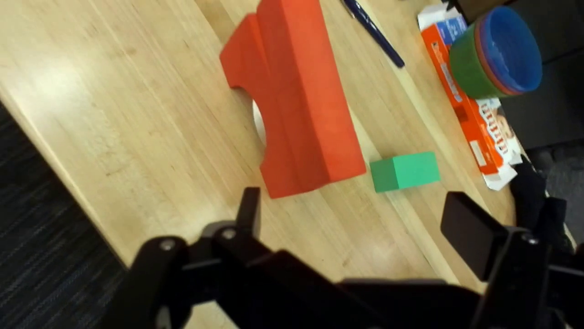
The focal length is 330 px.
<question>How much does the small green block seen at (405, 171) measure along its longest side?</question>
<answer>around 0.083 m</answer>
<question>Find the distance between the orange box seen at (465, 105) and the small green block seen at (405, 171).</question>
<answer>around 0.193 m</answer>
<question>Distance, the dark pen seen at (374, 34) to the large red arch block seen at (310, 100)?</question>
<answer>around 0.263 m</answer>
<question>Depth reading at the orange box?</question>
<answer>around 0.495 m</answer>
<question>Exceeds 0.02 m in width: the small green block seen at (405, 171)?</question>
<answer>yes</answer>
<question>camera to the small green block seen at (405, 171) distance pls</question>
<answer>around 0.383 m</answer>
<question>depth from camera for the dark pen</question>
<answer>around 0.446 m</answer>
